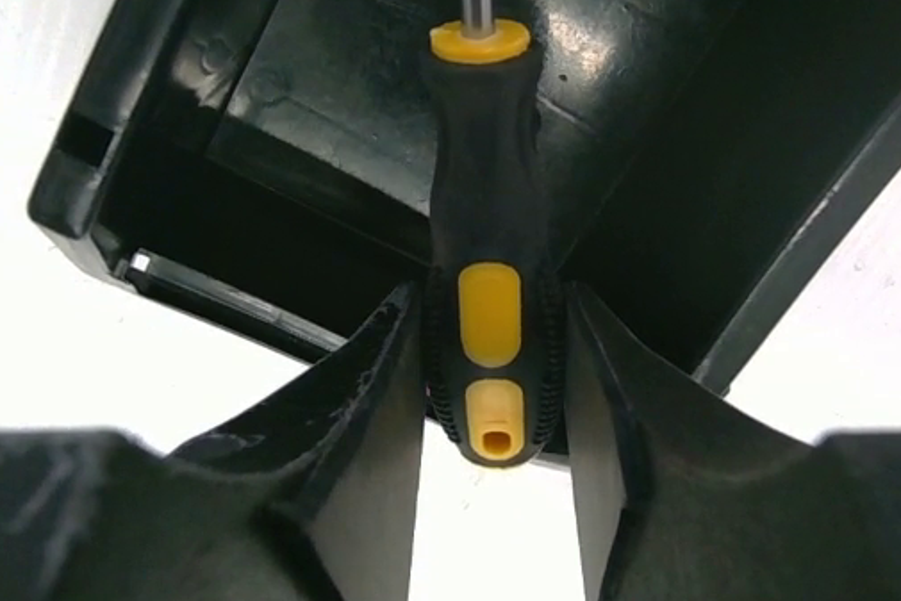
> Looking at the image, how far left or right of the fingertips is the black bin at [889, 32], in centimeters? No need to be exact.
7 centimeters to the right.
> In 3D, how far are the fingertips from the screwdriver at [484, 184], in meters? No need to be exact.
Around 0.03 meters, I'd say.
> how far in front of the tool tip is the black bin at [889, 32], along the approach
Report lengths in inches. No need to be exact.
1 inch ahead.
